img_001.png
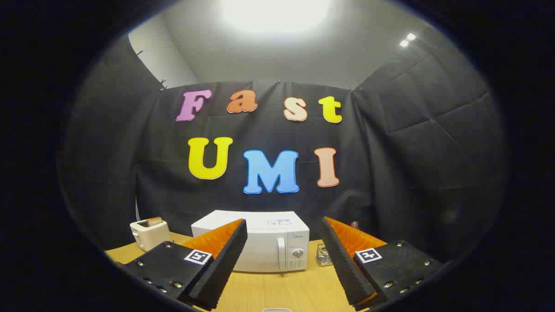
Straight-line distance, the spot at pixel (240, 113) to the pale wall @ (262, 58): 1571 millimetres.
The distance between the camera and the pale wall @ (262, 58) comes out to 1811 millimetres.
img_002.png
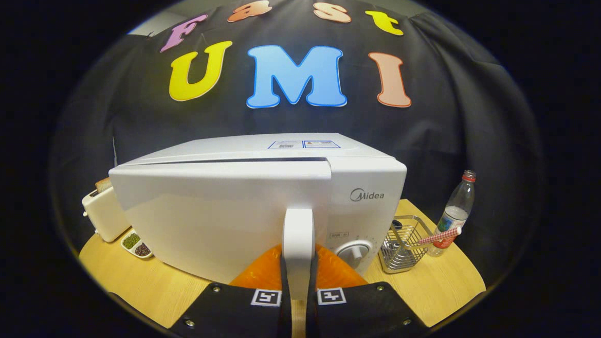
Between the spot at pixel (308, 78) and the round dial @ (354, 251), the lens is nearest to the round dial @ (354, 251).
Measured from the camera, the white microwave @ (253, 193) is 117 millimetres away.
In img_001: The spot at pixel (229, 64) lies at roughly 1917 millimetres from the camera.
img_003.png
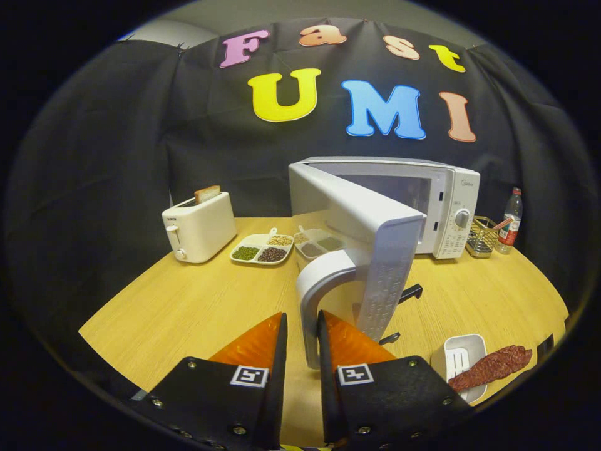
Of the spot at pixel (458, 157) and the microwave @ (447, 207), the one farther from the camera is the spot at pixel (458, 157).
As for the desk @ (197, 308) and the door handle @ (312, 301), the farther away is the desk.
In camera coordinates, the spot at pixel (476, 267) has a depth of 337 millimetres.
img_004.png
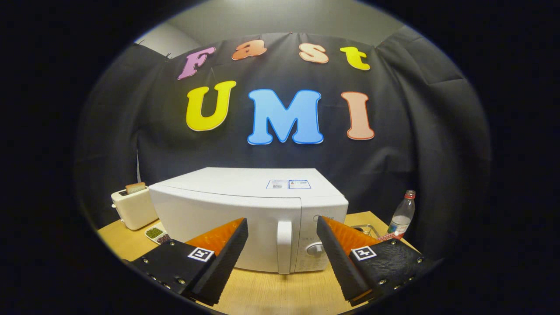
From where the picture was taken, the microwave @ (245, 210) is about 176 millimetres away.
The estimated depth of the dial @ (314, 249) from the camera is 180 millimetres.
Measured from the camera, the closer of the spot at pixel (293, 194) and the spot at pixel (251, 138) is the spot at pixel (293, 194).
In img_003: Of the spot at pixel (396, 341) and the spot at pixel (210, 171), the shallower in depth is the spot at pixel (396, 341).
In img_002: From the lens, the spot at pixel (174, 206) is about 123 millimetres away.
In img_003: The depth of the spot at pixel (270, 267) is 458 millimetres.
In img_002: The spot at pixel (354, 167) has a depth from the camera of 114 millimetres.
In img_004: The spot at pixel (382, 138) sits 573 millimetres from the camera.
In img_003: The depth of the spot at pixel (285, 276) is 418 millimetres.
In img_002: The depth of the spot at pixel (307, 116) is 536 millimetres.
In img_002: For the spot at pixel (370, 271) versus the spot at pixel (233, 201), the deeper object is the spot at pixel (370, 271).
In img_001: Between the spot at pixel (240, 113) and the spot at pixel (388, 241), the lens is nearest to the spot at pixel (388, 241).
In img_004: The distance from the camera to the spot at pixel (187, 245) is 68 millimetres.
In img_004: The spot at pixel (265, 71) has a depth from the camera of 599 millimetres.
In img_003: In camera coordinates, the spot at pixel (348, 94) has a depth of 643 millimetres.
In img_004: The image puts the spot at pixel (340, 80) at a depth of 593 millimetres.
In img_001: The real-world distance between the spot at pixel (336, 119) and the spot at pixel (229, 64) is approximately 2055 millimetres.
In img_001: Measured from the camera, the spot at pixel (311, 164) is 932 millimetres away.
